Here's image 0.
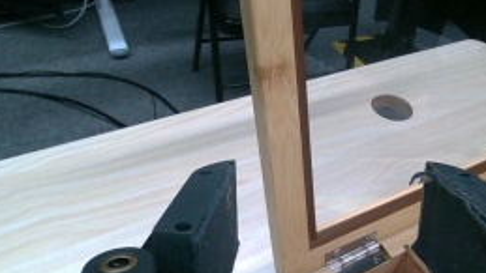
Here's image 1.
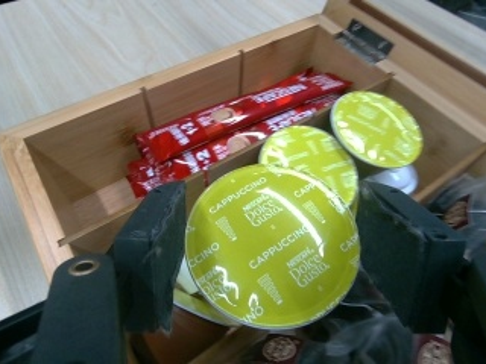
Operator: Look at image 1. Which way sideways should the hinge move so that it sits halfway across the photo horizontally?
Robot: left
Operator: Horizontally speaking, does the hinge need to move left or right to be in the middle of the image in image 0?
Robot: left
